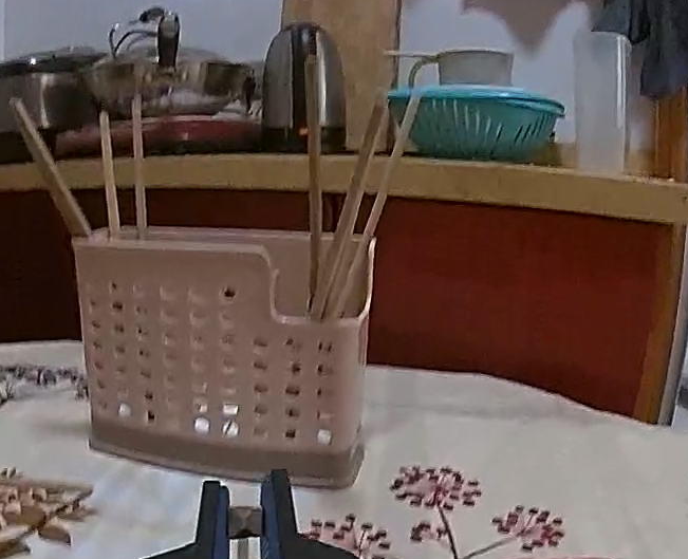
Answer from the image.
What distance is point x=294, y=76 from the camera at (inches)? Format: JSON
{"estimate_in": 40.8}
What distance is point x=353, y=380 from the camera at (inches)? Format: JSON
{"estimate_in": 15.0}
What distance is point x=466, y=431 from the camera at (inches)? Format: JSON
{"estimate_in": 18.6}
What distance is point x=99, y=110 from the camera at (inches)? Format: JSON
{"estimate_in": 42.8}
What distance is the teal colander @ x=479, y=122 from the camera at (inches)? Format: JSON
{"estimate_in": 37.7}
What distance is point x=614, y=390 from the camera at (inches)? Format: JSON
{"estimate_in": 26.0}
